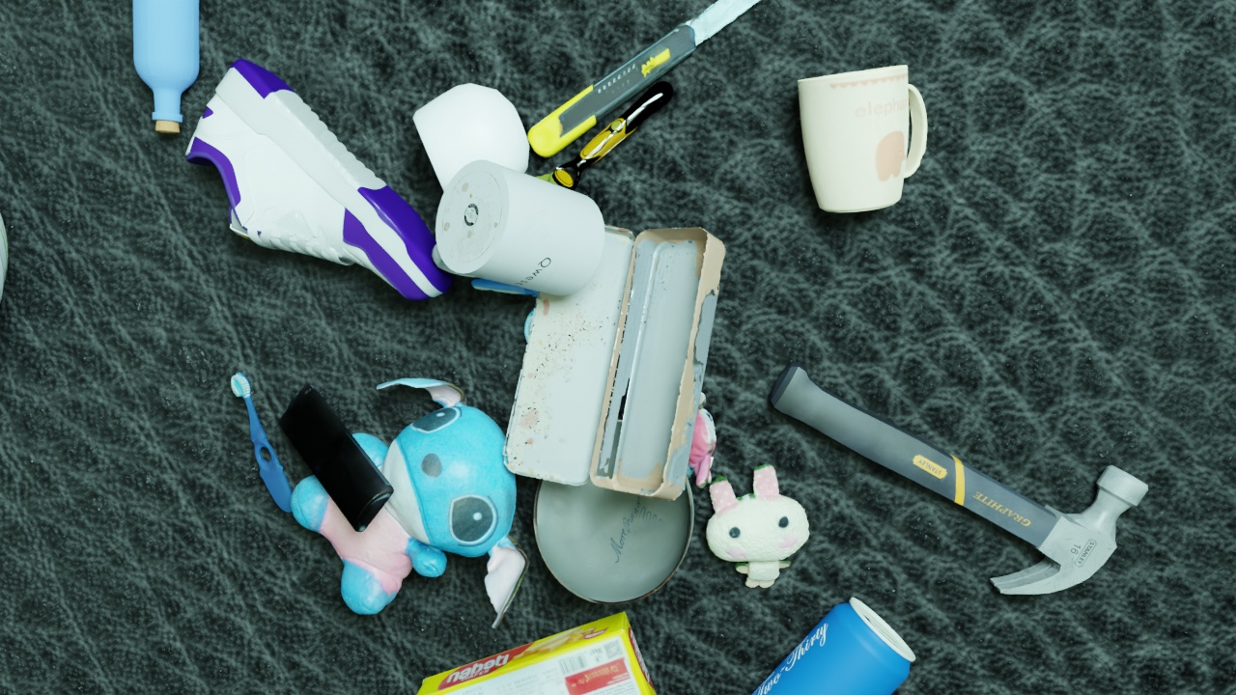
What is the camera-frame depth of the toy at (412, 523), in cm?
73.5
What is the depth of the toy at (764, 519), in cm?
75.7
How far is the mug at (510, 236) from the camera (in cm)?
68.0
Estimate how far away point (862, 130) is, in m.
0.658
